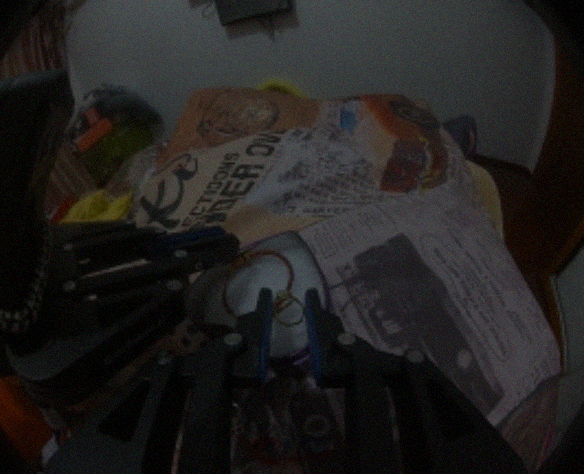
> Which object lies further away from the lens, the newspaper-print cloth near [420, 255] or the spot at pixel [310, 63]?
The spot at pixel [310, 63], I'd say.
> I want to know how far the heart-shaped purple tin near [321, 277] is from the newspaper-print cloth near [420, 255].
Roughly 3.6 inches in a straight line.
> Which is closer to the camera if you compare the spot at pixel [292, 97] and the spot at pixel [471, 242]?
It looks like the spot at pixel [471, 242] is nearer.
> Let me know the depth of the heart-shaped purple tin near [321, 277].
The camera is 5.6 inches from the heart-shaped purple tin near [321, 277].
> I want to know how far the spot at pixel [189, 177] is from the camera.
That's 11.6 inches.
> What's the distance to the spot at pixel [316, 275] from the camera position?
I'd estimate 5.7 inches.
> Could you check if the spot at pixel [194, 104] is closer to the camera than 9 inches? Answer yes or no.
No
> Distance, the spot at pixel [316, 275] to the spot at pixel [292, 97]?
Estimated: 29.4 inches.
